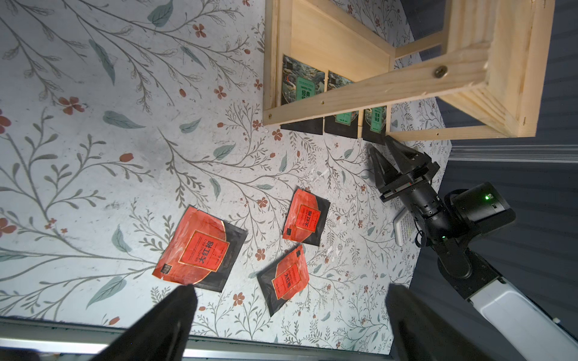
<question>Moving a pointer rightward across the image, is the orange-red packet at [310, 207] reached after the orange-red-fronted packet at [201, 252]?</question>
<answer>yes</answer>
<question>If the aim is to nudge the orange-red packet at [310, 207] so it ends up further from the orange-red-fronted packet at [201, 252], should the gripper contact the orange-red packet at [310, 207] on its right or left side from the camera's perspective?</question>
<answer>left</answer>
